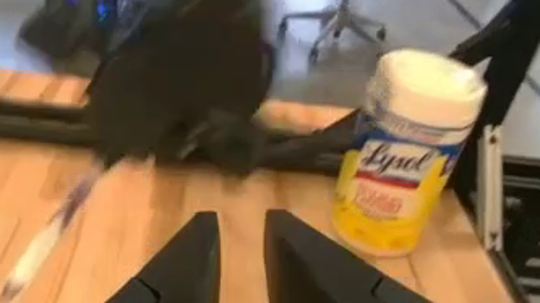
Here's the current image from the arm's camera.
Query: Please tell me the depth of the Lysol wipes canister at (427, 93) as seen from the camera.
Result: From the viewpoint of this photo, the Lysol wipes canister at (427, 93) is 0.491 metres away.
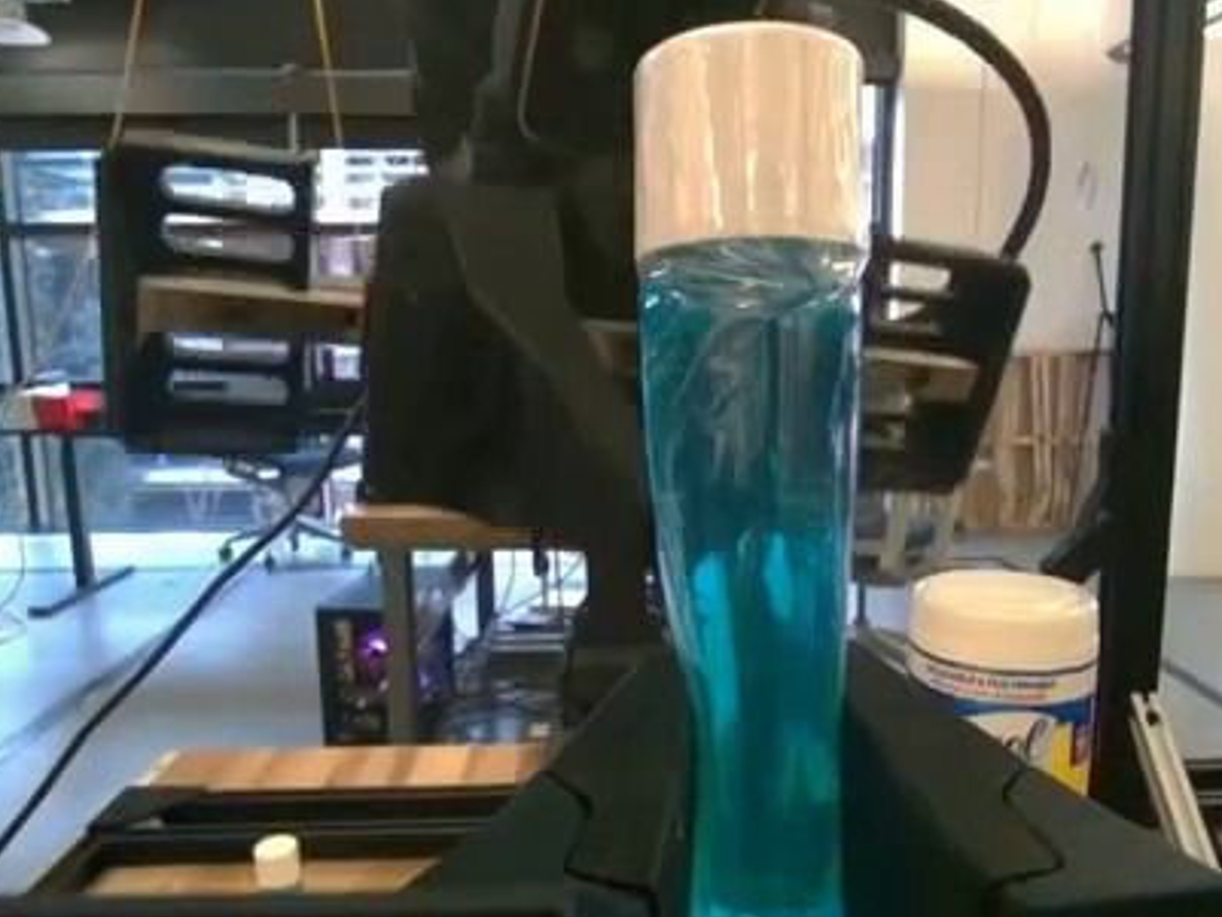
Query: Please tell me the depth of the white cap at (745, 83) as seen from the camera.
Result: From the viewpoint of this photo, the white cap at (745, 83) is 0.090 metres away.
